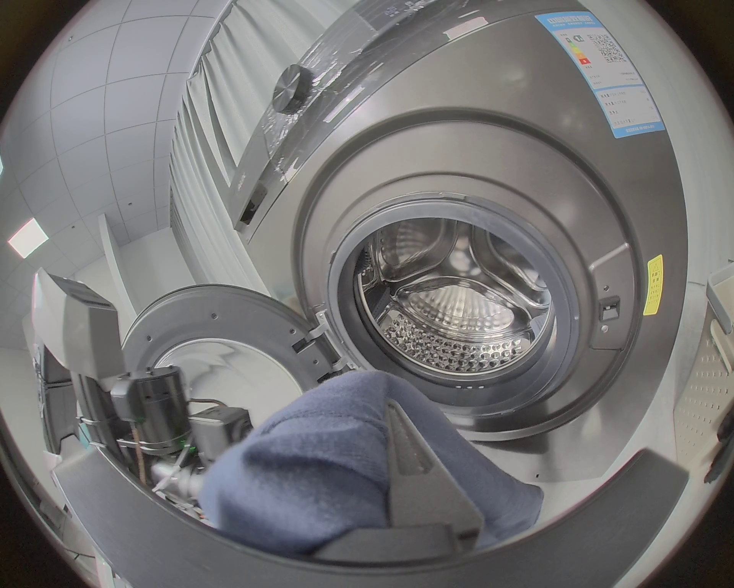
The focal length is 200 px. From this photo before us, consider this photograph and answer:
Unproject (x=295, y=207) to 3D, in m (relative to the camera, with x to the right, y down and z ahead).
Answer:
(-0.097, -0.115, 0.246)

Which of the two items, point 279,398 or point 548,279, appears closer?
point 548,279

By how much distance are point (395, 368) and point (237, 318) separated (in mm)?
291

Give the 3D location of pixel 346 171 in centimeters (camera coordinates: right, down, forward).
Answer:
(-2.2, -13.0, 19.2)

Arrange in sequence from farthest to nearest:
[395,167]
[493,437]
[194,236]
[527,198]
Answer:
[194,236] > [493,437] > [395,167] > [527,198]

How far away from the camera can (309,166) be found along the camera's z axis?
20.1 cm

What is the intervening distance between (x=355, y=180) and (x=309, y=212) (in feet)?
0.280

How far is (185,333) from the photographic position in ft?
0.802

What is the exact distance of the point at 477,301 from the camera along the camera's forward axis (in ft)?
1.552

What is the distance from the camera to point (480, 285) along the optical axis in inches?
17.72

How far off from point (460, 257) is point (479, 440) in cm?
38.8

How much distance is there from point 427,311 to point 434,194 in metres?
0.436

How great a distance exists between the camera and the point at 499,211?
0.135m

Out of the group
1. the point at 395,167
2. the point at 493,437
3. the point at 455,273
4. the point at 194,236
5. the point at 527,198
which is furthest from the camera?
the point at 194,236

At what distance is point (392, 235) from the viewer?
1.741 ft

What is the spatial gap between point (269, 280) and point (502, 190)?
40.4 cm

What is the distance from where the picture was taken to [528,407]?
19.8 cm

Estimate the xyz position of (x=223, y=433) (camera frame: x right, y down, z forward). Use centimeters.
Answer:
(-8.4, 8.1, 8.4)

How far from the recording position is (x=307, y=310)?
0.363 meters

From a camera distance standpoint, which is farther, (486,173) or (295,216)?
(295,216)

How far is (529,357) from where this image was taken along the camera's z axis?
0.761 ft

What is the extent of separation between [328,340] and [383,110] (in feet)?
1.144

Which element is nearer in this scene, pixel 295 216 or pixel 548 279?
pixel 548 279
